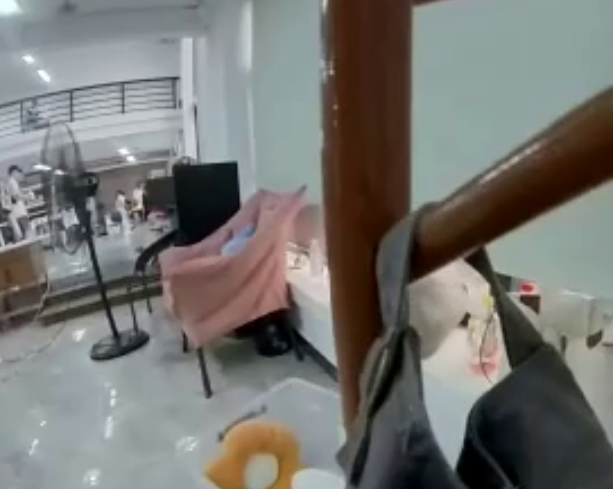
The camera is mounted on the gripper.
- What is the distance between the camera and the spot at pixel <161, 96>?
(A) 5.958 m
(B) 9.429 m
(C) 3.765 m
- (B)
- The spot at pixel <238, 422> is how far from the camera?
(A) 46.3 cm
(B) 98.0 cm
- (B)
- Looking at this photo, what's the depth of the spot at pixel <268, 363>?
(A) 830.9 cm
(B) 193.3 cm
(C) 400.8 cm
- (B)
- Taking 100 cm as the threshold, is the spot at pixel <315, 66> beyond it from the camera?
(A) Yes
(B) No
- (A)
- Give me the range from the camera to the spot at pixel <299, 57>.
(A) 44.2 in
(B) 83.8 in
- (B)
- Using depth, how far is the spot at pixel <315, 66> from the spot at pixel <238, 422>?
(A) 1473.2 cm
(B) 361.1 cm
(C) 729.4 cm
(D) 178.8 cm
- (D)
